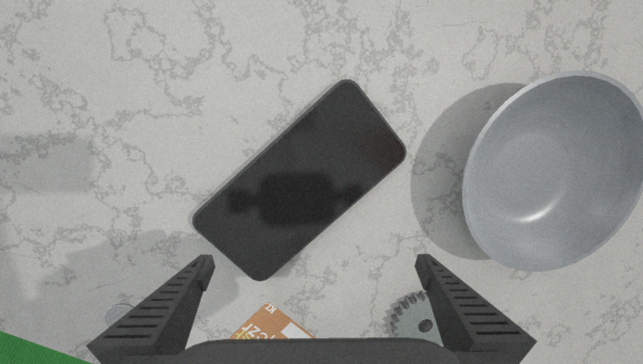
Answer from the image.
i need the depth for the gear ~8.3 inches.
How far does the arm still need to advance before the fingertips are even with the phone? ~2.4 inches.
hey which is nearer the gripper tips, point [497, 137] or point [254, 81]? Point [254, 81].
